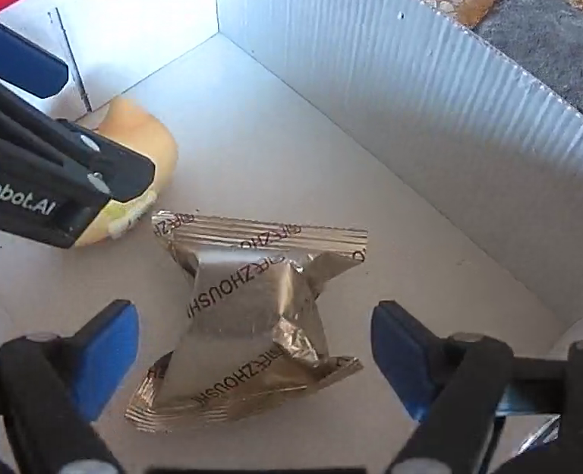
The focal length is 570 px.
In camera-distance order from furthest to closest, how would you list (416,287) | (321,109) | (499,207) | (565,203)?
(321,109)
(416,287)
(499,207)
(565,203)

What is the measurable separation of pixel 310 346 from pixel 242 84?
0.17 meters

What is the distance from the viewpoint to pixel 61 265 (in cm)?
26.2

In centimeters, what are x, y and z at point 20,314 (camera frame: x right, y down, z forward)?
(-12.9, 4.0, 25.0)

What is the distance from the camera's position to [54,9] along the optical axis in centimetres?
23.9

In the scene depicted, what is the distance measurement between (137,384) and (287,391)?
72mm

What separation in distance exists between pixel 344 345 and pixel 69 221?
15.4 cm

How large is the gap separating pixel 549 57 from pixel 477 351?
12.11 inches

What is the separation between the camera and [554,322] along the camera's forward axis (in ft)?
0.83

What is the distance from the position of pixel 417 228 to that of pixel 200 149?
0.400ft

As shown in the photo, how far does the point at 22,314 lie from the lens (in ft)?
0.82

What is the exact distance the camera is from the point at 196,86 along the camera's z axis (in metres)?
0.32

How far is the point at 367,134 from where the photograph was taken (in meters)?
0.29

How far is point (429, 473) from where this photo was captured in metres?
0.06

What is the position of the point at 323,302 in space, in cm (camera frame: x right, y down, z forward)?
(1.5, 3.0, 26.1)

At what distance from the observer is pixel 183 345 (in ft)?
0.71

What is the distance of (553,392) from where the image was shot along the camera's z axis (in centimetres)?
8.5

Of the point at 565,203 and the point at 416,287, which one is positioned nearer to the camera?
the point at 565,203

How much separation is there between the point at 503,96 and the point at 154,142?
0.15 metres

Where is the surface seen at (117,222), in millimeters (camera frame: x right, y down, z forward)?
(-80, -6, 251)

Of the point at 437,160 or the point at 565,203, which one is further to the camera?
the point at 437,160

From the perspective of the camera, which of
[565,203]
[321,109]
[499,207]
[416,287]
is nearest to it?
[565,203]
